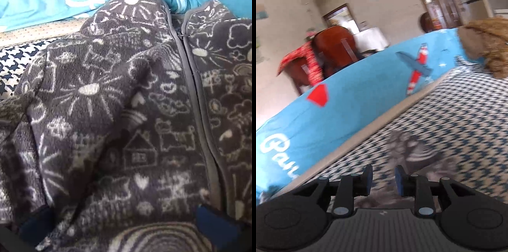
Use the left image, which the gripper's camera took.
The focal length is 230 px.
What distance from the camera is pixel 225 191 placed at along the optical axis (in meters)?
0.133

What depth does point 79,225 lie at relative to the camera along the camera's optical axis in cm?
13.1

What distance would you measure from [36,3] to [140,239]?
13.88 inches

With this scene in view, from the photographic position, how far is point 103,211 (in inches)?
5.33

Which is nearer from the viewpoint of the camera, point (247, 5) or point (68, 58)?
point (68, 58)

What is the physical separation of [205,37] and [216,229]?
0.662 ft

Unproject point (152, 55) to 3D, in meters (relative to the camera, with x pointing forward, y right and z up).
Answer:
(0.201, 0.024, 0.064)

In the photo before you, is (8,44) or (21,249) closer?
(21,249)

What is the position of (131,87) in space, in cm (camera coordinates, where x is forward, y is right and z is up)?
(17.3, 0.4, 2.9)

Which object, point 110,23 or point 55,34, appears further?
point 55,34

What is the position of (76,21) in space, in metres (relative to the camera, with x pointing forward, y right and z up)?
(0.311, -0.073, 0.158)

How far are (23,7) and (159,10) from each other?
0.729 ft

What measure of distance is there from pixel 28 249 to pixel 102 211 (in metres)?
0.074

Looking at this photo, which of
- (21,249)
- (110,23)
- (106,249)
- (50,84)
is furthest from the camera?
(110,23)

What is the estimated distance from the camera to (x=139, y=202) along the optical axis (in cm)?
13.8

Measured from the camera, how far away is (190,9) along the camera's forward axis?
280mm

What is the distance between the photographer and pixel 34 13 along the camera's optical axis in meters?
0.311

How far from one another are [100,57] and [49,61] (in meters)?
0.043

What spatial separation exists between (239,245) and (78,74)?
0.161 metres

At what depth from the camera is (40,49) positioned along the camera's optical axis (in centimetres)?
28.4

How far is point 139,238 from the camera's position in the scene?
0.123 meters

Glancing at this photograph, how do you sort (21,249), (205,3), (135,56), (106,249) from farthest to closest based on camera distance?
(205,3), (135,56), (106,249), (21,249)

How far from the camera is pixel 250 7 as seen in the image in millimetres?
291
